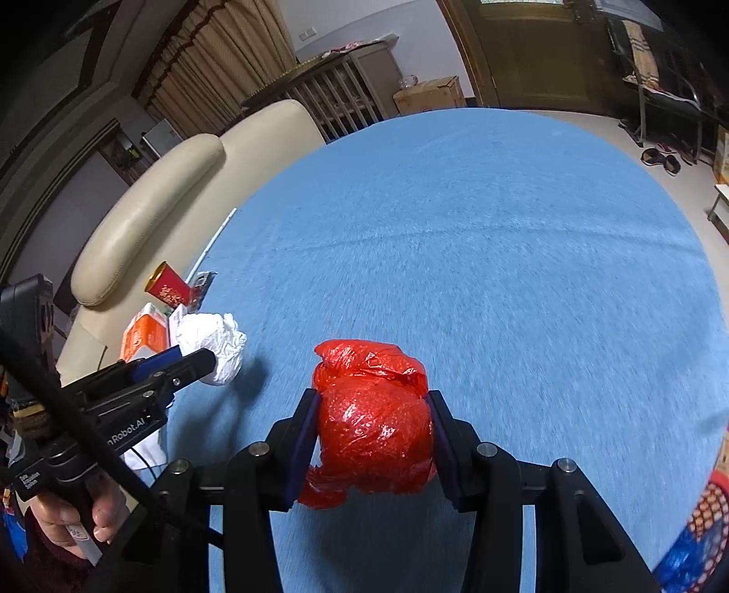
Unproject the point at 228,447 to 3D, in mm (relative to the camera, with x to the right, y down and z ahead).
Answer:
(-137, 122, 228)

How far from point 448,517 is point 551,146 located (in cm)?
42.6

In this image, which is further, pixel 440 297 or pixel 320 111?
pixel 320 111

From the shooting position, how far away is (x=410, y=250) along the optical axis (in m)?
0.260

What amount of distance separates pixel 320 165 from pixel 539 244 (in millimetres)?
472

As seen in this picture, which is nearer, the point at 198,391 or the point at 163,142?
the point at 198,391

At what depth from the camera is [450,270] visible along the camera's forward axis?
0.748ft

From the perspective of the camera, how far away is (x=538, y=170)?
24.8 centimetres

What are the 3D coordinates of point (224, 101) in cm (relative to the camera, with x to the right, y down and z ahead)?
(-169.6, -257.0, 219.2)

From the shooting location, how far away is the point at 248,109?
5.622 ft

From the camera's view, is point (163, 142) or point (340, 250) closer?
point (340, 250)

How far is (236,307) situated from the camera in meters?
0.345

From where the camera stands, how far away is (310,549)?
14.8 cm

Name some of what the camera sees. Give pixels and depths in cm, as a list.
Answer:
- red plastic bag (374,420): 10.0 cm

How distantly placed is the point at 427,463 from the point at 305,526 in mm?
129

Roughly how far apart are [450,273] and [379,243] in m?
0.092

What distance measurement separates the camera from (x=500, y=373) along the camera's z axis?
0.166m

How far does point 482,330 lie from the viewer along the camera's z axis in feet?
0.616
